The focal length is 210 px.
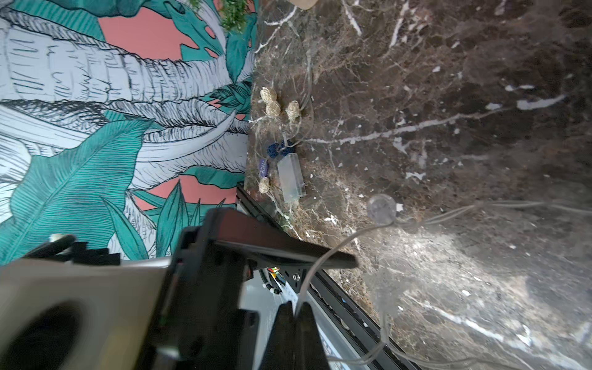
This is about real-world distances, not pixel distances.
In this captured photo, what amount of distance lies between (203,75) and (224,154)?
20.8 cm

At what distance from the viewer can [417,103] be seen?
0.692ft

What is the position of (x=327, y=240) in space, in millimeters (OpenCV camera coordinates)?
(56, 77, 336)

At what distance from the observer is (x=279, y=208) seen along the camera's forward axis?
0.466 meters

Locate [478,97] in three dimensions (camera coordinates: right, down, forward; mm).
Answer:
(153, -72, 171)

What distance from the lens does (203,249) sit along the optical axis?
114 mm

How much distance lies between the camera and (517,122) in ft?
0.503

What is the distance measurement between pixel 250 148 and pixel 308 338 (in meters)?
0.564

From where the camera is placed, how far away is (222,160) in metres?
0.649

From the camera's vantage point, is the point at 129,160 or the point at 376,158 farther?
the point at 129,160

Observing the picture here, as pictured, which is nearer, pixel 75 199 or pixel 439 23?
pixel 439 23

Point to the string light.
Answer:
(336, 250)

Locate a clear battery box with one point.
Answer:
(291, 176)

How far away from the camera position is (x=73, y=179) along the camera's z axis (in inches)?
18.67

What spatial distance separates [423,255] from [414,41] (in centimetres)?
20.4

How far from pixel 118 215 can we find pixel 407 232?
2.179 ft

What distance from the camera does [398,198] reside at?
233mm

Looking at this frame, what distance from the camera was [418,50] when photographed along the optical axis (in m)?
0.208

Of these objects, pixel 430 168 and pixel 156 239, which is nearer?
pixel 430 168
